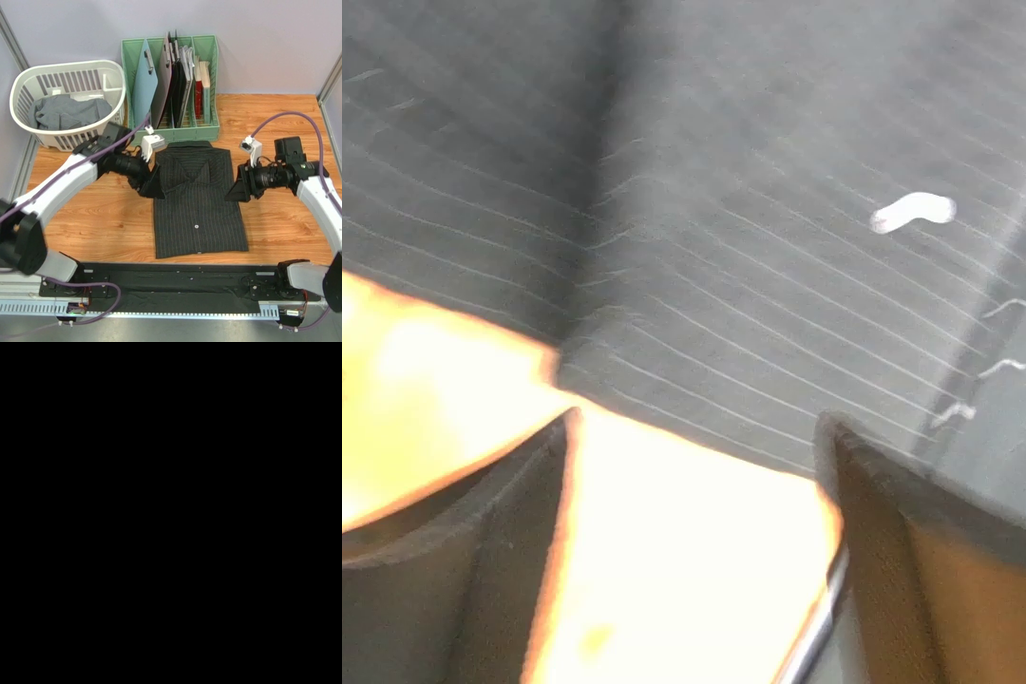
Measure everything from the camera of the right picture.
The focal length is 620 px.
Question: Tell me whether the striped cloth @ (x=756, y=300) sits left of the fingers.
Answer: No

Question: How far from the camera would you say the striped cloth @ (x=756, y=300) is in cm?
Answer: Roughly 29.5 centimetres from the viewpoint.

